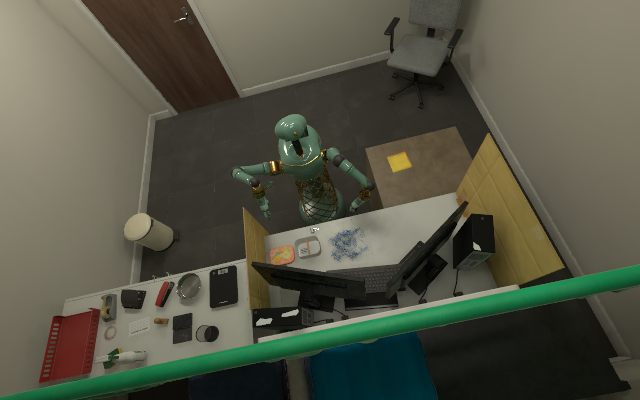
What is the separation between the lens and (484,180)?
1411 millimetres

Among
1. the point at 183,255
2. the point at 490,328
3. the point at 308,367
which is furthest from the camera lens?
the point at 183,255

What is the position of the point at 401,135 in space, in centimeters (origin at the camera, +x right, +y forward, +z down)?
(80.3, 291.9, -63.6)

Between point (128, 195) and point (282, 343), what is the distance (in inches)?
115.54

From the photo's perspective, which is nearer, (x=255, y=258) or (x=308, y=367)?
(x=308, y=367)

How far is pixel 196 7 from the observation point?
8.431 ft

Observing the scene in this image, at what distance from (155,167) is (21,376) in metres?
2.101

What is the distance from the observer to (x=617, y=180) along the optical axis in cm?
165.7

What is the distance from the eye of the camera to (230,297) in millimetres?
1671

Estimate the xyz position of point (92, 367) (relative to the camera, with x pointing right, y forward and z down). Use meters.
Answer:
(-1.266, 1.648, 0.932)

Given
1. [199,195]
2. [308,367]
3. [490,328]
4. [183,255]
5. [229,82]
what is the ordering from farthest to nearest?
1. [229,82]
2. [199,195]
3. [183,255]
4. [490,328]
5. [308,367]

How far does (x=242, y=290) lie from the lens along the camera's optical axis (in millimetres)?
1695

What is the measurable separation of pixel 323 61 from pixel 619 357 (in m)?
3.453

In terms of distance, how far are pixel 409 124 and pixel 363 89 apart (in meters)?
0.688

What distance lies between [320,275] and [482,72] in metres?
2.523

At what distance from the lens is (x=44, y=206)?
79.50 inches

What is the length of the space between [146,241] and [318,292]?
182.3 centimetres

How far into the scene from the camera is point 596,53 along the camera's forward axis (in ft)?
5.265

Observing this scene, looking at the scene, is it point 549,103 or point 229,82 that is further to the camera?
point 229,82

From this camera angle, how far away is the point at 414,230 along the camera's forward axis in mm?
1731

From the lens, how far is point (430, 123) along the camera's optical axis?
292.3 centimetres

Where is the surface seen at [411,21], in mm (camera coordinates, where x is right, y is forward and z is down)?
(850, 2751, -1658)
